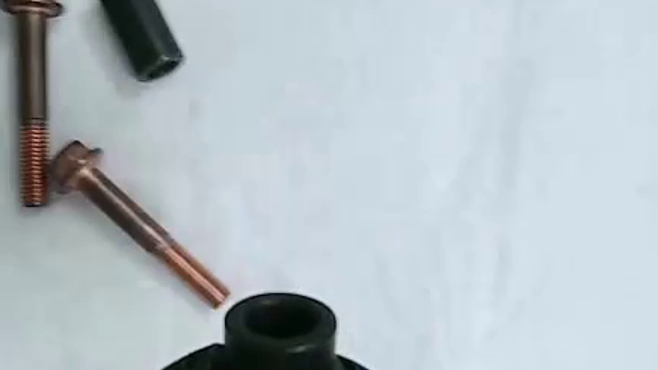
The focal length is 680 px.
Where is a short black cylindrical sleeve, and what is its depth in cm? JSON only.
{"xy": [141, 43], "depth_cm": 22.3}
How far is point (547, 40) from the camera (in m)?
0.244
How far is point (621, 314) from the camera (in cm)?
24.6
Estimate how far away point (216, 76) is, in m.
0.239
